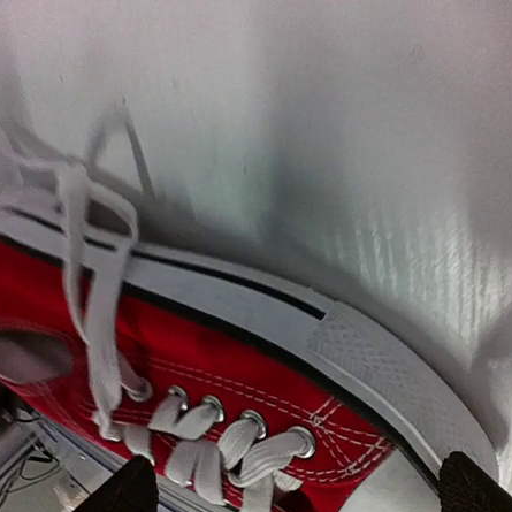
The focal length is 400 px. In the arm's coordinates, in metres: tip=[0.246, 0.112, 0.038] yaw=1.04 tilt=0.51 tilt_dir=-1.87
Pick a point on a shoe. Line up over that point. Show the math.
Shoe: pixel (287, 413)
Going straight down, the gripper lands at: (335, 426)
Error right in the picture: about -0.015 m
Error up in the picture: about -0.001 m
Picture right, in the arm's axes = (cos(yaw), sin(yaw)) = (cos(1.04), sin(1.04)) = (0.506, 0.862)
Picture up, in the arm's axes = (-sin(yaw), cos(yaw)) = (-0.862, 0.506)
Move = error right * picture right + error up * picture up = -0.015 * (0.506, 0.862) + (-0.001) * (-0.862, 0.506) = (-0.007, -0.013) m
Target = tip + move = (0.246, 0.112) + (-0.007, -0.013) = (0.239, 0.099) m
Distance to move = sqrt((-0.007)^2 + (-0.013)^2) = 0.015 m
Lined up to begin with (within 0.02 m)? 0.015 < 0.02, so yes
